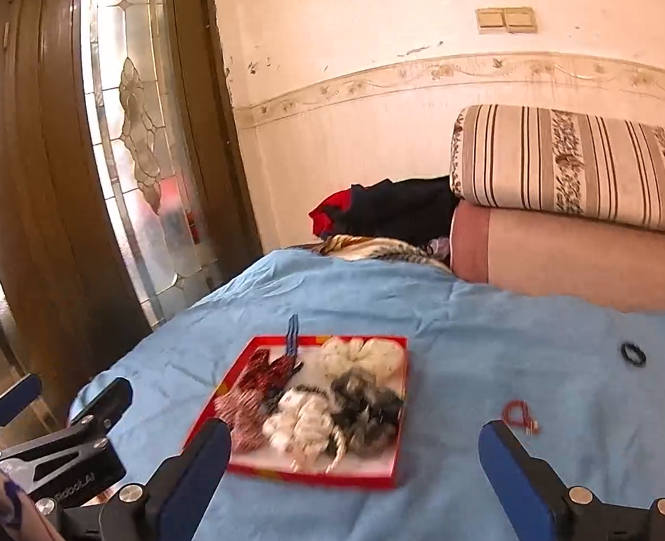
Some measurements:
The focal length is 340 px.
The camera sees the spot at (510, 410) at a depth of 0.371 m.
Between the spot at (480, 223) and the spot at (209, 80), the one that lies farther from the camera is the spot at (209, 80).
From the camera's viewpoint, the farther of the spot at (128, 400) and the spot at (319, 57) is the spot at (319, 57).
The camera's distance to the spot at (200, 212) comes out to 1.225 m.
